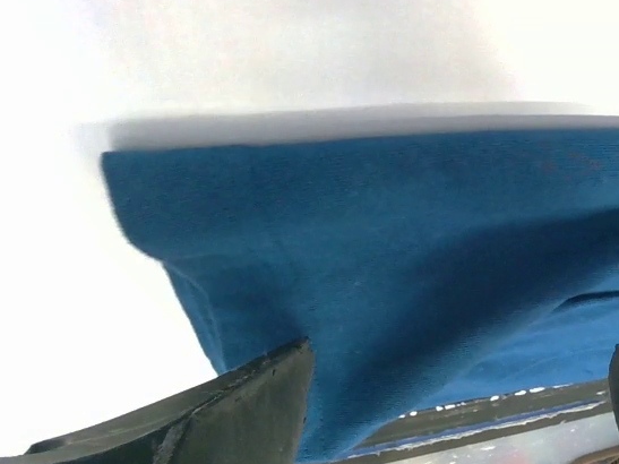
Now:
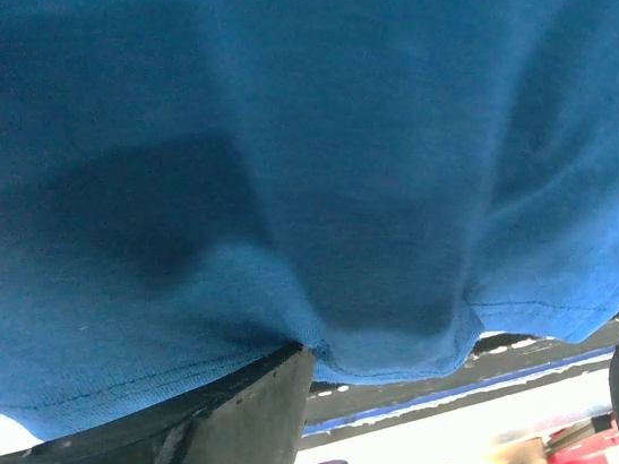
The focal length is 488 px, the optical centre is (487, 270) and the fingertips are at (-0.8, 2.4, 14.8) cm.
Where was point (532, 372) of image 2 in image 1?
[531, 416]
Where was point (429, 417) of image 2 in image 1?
[452, 448]
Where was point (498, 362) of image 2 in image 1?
[513, 404]
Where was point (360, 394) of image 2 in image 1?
[415, 421]
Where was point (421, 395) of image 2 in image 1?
[450, 428]
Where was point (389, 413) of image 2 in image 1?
[425, 441]
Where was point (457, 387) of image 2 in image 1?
[476, 424]
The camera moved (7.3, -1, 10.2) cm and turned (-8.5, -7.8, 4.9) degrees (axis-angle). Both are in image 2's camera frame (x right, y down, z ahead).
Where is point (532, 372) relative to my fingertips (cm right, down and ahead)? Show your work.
In image 1: (531, 416)
Lens distortion: small
With the camera's turn undone = (531, 416) rotated by (8.5, 7.8, -4.9) degrees = (606, 335)
Parallax in x = 606 − 532 = 74 px
Pixels from centre = 606 − 487 = 119 px
Depth = (focal length × move right − pixels from centre × move ahead) / parallax = (488 × 7.3 − 119 × 10.2) / 74 = (3562.4 − 1213.8) / 74 = 2348.6 / 74 = 31.7 cm
Right of the camera = (x − centre x) × depth / focal length = (532 − 487) × 31.7 / 488 = 2.9 cm
Down from the camera = (y − centre y) × depth / focal length = (372 − 270) × 31.7 / 488 = 6.6 cm
Offset = (right, down, depth) − fingertips = (2.9, 6.6, 31.7) − (-0.8, 2.4, 14.8) = (3.7, 4.2, 16.9) cm
Between the fingers? no
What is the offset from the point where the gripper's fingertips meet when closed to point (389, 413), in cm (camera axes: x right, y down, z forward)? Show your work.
In image 1: (425, 441)
Lens distortion: small
With the camera's turn undone = (425, 441) rotated by (8.5, 7.8, -4.9) degrees = (504, 364)
Parallax in x = 504 − 389 = 115 px
Pixels from centre = 504 − 487 = 17 px
Depth = (focal length × move right − pixels from centre × move ahead) / parallax = (488 × 7.3 − 17 × 10.2) / 115 = (3562.4 − 173.4) / 115 = 3389 / 115 = 29.5 cm
Right of the camera = (x − centre x) × depth / focal length = (389 − 487) × 29.5 / 488 = -5.9 cm
Down from the camera = (y − centre y) × depth / focal length = (413 − 270) × 29.5 / 488 = 8.6 cm
Offset = (right, down, depth) − fingertips = (-5.9, 8.6, 29.5) − (-0.8, 2.4, 14.8) = (-5.1, 6.2, 14.7) cm
Between the fingers? no
